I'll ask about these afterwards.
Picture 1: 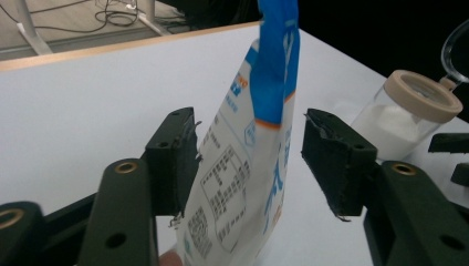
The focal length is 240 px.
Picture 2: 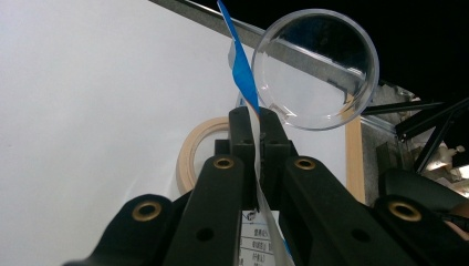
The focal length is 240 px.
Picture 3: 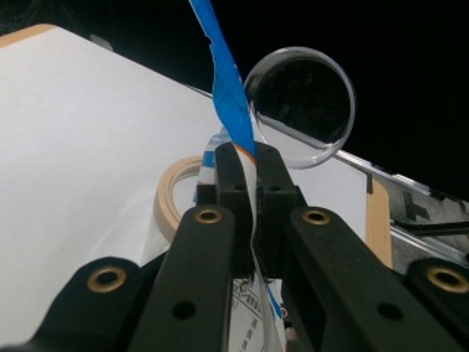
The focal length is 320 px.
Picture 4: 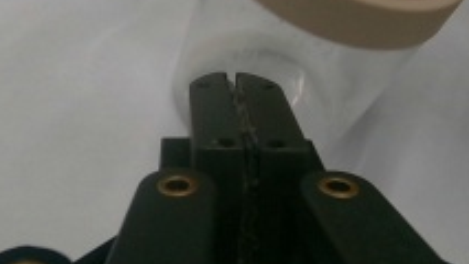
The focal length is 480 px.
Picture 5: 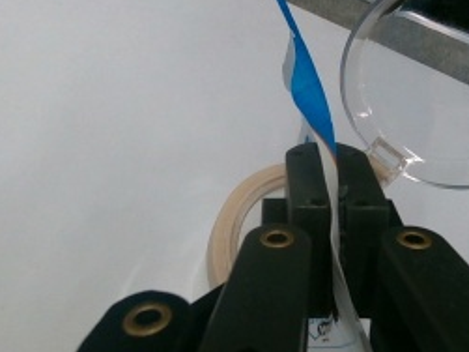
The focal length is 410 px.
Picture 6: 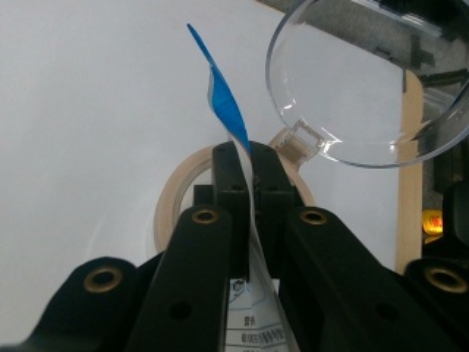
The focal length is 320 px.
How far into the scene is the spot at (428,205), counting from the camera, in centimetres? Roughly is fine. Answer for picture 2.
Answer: 36
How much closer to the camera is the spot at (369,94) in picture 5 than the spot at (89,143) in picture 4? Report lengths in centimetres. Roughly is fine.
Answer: 3
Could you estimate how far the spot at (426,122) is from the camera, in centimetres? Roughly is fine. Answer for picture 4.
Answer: 24
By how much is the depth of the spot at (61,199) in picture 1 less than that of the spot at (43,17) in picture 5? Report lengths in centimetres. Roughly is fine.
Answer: 12
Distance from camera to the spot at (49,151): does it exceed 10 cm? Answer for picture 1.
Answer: Yes.
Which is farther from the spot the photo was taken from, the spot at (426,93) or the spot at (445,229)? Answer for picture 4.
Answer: spot at (426,93)
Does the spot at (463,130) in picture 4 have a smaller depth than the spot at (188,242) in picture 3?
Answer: No.
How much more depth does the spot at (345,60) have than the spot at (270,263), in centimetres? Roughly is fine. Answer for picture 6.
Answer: 25
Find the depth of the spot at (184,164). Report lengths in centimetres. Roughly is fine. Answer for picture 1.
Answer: 9
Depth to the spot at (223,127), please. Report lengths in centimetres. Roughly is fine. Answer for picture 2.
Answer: 18
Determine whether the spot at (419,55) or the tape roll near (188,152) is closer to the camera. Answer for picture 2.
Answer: tape roll near (188,152)
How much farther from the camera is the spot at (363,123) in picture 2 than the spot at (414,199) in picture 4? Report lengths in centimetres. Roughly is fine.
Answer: 124
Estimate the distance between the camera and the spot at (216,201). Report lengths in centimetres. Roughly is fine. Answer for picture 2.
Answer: 6
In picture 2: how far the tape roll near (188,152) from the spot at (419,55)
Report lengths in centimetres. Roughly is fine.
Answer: 156
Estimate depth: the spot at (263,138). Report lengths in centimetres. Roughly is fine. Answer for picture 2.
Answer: 10
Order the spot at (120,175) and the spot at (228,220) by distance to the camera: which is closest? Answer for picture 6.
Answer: spot at (228,220)
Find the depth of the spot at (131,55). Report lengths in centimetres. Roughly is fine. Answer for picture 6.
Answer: 26
